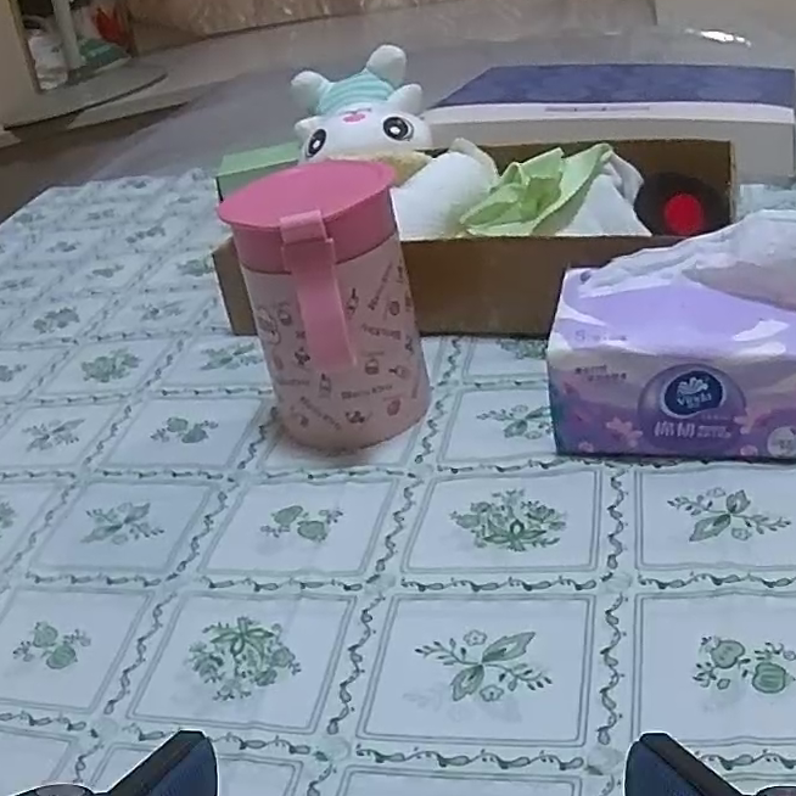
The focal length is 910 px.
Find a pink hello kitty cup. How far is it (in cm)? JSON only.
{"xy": [318, 247], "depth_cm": 41.3}
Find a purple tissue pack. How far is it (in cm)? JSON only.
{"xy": [677, 368], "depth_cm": 40.0}
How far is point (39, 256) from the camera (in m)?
0.838
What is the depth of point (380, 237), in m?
0.439
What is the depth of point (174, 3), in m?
2.155
